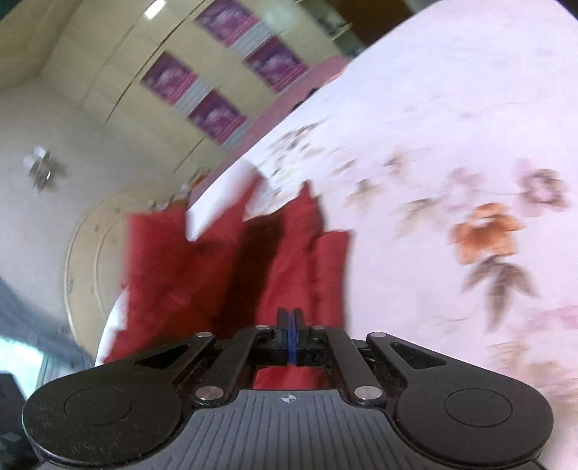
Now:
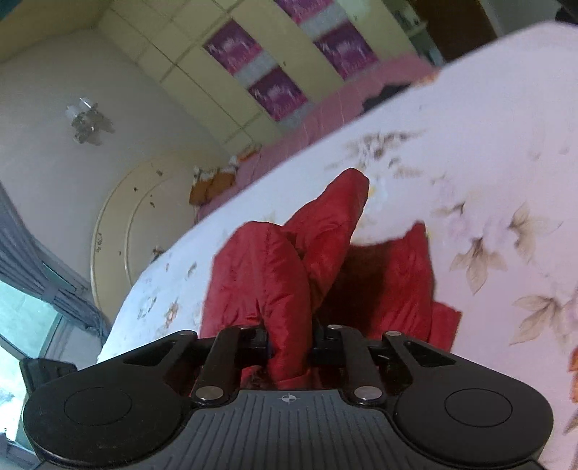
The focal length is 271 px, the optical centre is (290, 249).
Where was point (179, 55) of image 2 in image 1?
[120, 94]
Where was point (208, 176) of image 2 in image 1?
[163, 206]
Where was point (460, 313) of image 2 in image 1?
[349, 233]
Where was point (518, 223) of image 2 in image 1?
[397, 158]
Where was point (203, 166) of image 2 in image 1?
[157, 197]
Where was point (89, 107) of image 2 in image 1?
[43, 156]
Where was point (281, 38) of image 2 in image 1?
[213, 62]
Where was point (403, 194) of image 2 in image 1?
[310, 168]
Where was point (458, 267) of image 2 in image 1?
[350, 204]
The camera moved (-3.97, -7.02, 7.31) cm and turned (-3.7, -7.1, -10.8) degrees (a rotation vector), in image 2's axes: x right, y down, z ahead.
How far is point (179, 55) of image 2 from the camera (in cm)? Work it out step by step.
In image 1: (120, 94)
Lens distortion: too large to triangulate
Estimated depth ≈ 187.8 cm
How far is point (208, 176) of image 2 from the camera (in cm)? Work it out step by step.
In image 1: (163, 206)
Lens distortion: too large to triangulate
Estimated depth ≈ 203.1 cm
